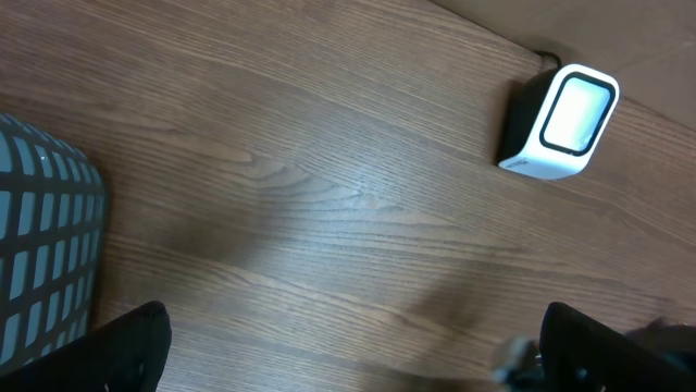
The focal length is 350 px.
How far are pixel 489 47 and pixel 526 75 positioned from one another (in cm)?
6.4

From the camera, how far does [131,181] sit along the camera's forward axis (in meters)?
0.360

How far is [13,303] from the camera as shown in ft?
0.689

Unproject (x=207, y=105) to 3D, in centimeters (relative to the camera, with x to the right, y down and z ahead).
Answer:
(-15.3, -9.9, 37.6)

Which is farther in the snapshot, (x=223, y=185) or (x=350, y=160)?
(x=350, y=160)

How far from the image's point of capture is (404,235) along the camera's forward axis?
42.8 cm

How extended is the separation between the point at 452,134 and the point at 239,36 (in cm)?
27.4

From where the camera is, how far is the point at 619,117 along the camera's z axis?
1.646 feet

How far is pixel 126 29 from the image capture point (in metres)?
0.359

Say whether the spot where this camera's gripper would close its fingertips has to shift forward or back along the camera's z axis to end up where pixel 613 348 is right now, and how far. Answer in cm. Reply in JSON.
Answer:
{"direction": "back", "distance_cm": 3.0}

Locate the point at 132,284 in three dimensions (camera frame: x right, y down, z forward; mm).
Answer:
(-225, 90, 361)

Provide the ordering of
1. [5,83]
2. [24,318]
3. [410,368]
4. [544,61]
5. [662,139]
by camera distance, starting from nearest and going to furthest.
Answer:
[24,318] < [5,83] < [410,368] < [544,61] < [662,139]

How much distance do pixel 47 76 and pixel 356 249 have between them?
36.0 cm

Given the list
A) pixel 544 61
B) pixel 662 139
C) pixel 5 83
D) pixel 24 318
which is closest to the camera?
pixel 24 318

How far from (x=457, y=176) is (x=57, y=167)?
1.294 ft

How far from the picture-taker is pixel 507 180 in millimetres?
460

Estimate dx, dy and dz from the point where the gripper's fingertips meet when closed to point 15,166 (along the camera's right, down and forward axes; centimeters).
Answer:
(-19.0, -5.2, 10.4)

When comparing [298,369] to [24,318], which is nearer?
[24,318]

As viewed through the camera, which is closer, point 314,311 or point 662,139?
point 314,311

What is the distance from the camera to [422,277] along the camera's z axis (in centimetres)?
43.4

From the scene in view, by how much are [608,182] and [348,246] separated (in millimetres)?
388

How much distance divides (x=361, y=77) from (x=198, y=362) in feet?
1.196

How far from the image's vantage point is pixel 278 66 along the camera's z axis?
394 millimetres

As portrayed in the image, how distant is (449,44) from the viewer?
0.441 metres

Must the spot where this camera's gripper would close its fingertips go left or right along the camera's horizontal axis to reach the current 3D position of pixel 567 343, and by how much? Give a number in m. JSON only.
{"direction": "right", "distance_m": 0.047}

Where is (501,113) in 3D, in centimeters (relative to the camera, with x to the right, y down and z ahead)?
(19.7, -10.9, 45.8)

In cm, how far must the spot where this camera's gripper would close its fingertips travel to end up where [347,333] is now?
34.1
